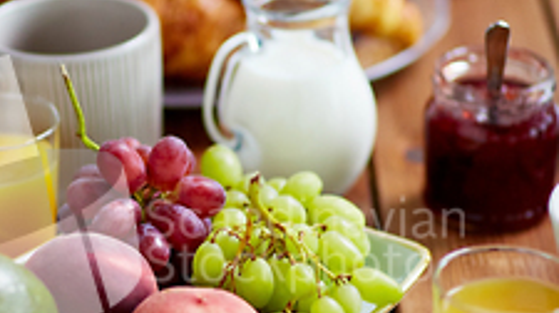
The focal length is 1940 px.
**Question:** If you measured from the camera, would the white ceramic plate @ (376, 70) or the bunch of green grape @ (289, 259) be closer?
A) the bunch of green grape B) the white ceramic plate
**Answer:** A) the bunch of green grape

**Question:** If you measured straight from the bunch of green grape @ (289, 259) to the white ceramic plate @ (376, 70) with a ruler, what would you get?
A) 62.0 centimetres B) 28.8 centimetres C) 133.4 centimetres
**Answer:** B) 28.8 centimetres

